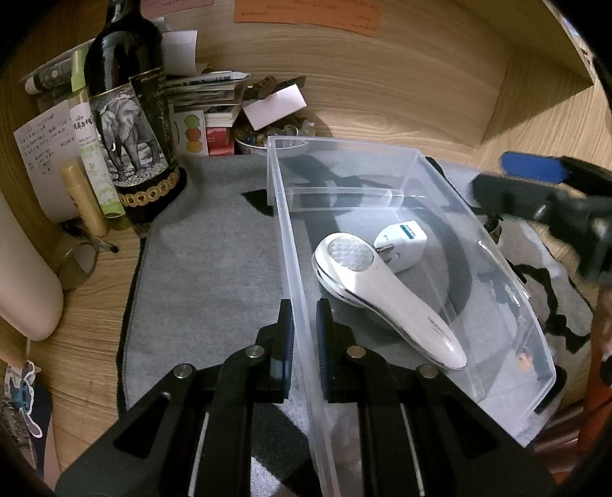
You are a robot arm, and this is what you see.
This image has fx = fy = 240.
Roughly how much farther back than the spot at 160,112 is the spot at 468,328?
29 millimetres
Roughly how much farther back than the dark wine bottle at 132,115 is the spot at 468,129?
(1) 57 millimetres (2) 252 millimetres (3) 27 millimetres (4) 119 millimetres
(2)
Roughly how much farther back than the spot at 448,262 is the spot at 264,111?
(1) 20 millimetres (2) 44 millimetres (3) 13 millimetres (4) 29 millimetres
(2)
i need the depth for the spot at 215,122
(1) 117 millimetres (2) 35 millimetres (3) 64 millimetres (4) 213 millimetres
(4)
How far is the white plug adapter at 402,245 away from the dark wine bottle at 132,115?
(1) 232 millimetres (2) 397 millimetres
(1)
Looking at this photo, what's the depth of the white plug adapter at 402,245?
(1) 255 millimetres (2) 124 millimetres (3) 177 millimetres
(3)
How far away from the viewer does the spot at 366,222 sit?
(1) 516 millimetres (2) 242 millimetres
(2)
